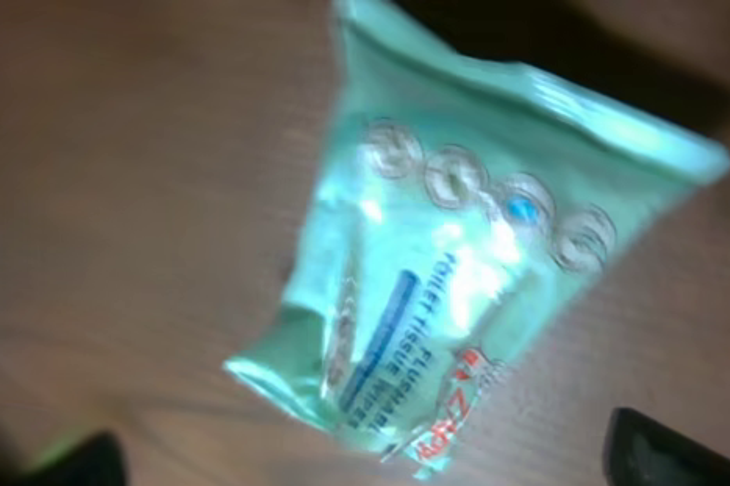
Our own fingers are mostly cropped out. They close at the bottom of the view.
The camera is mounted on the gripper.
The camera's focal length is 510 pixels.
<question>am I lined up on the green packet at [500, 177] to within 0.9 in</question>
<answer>nope</answer>
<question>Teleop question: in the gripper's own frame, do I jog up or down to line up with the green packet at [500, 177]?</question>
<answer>up</answer>
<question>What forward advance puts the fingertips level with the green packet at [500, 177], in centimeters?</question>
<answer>1.9 cm</answer>
